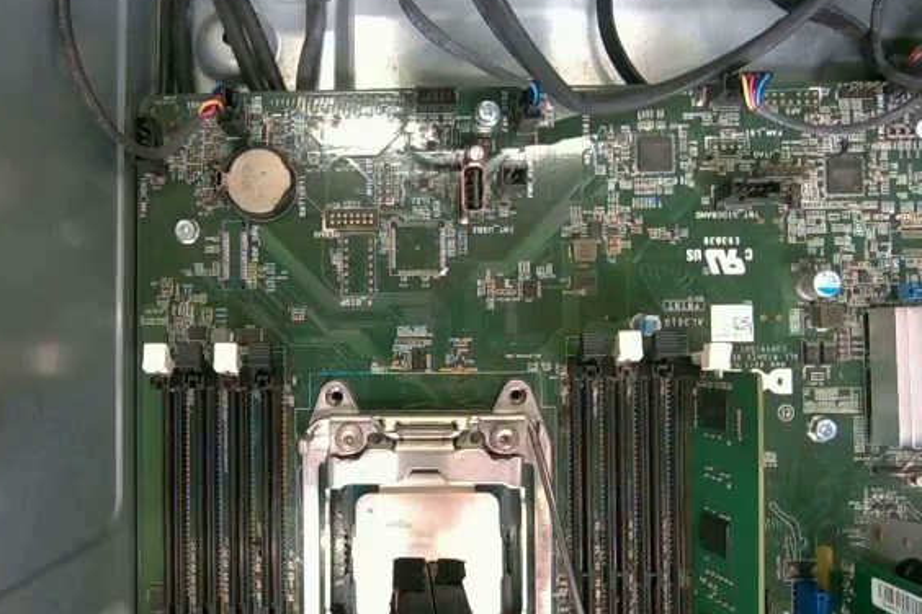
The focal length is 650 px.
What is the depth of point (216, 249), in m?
0.203
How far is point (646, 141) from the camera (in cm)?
20.0
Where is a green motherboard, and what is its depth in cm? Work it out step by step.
Location: (672, 266)
Opposite edges: (138, 392), (868, 404)
Size in the image = √((868 - 138)² + (404 - 392)²) = 730 px
Actual size ≈ 22.4 cm
Depth = focal length × actual size / size in the image = 650 × 22.4 / 730 = 19.9 cm
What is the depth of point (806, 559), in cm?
19.5
